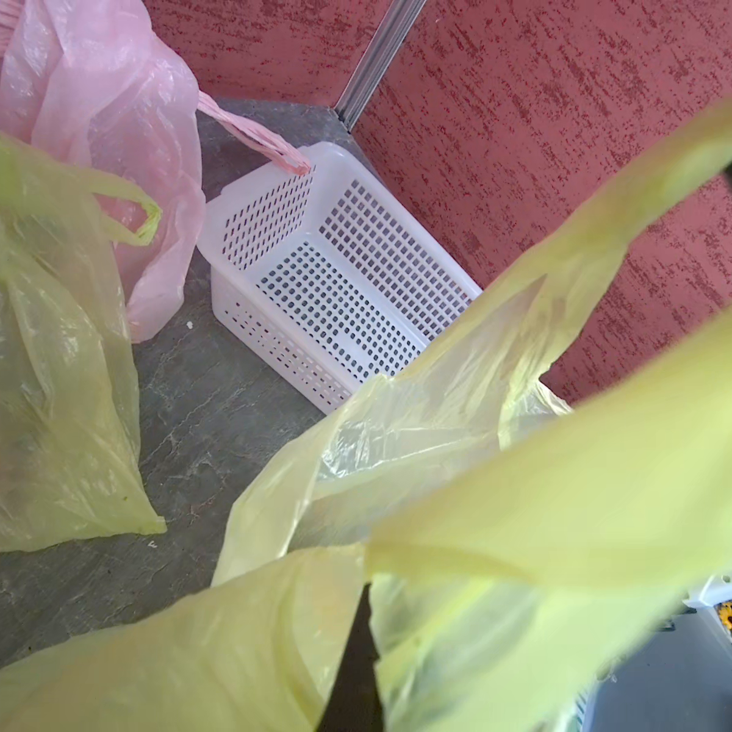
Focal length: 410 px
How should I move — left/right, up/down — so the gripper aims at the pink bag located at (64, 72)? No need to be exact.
Left by 0.18 m and up by 0.12 m.

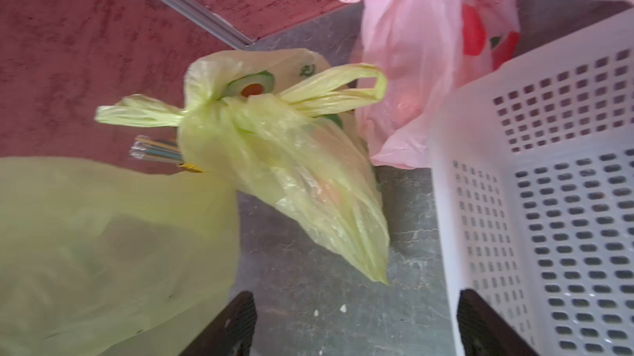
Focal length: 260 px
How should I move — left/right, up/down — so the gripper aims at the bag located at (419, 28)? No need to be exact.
Right by 0.05 m and up by 0.08 m.

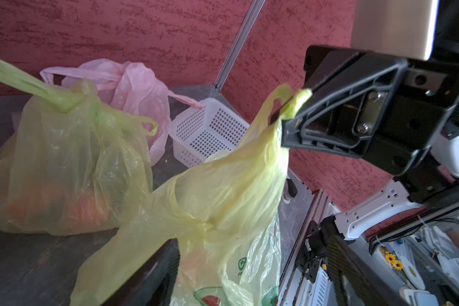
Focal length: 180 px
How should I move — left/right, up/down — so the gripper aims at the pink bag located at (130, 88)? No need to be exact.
Left by 0.26 m and up by 0.01 m.

